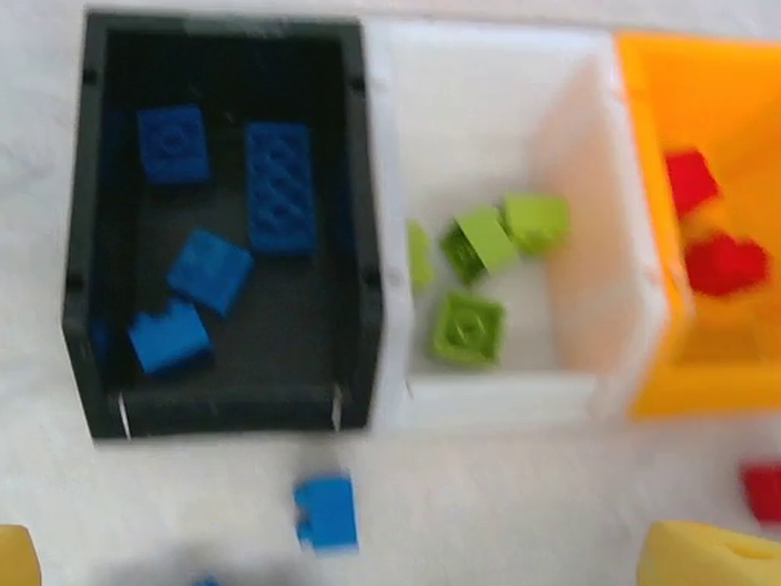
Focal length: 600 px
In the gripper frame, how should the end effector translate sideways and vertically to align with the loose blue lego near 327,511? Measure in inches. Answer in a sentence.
Aligning the claw with the loose blue lego near 327,511 in gripper coordinates takes 0.1 inches to the left and 4.4 inches down.

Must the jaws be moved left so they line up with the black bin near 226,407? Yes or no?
yes

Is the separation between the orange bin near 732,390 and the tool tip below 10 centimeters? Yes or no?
no

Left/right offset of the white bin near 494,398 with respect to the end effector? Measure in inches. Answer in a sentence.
I need to move sideways to line up with the white bin near 494,398, and the move is 2.8 inches to the right.

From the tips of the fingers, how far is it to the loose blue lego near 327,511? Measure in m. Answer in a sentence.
The separation between the fingertips and the loose blue lego near 327,511 measures 0.172 meters.

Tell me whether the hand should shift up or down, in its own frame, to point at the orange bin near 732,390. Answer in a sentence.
In gripper coordinates, pointing straight at the orange bin near 732,390 requires the gripper to move down.

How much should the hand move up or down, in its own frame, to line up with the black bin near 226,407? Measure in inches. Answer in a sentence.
For the arm to point straight at the black bin near 226,407, its up/down shift in the tool frame is 2.8 inches down.

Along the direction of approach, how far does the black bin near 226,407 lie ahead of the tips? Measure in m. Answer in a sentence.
The gripper's remaining advance to be level with the black bin near 226,407 is 0.148 meters.

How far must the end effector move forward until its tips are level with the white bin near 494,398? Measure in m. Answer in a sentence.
Looking down the gripper's axis, the fingertips are behind the white bin near 494,398 by 0.160 meters.

